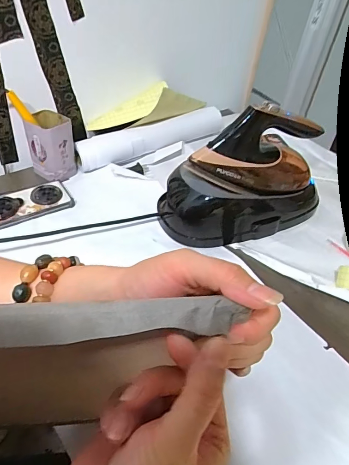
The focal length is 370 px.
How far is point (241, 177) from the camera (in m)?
0.548
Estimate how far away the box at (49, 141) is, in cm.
70.3
